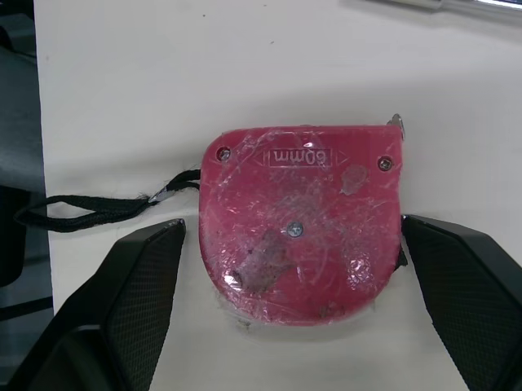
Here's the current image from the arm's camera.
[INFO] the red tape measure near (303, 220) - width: 5.6 cm
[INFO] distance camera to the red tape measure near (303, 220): 8.6 cm
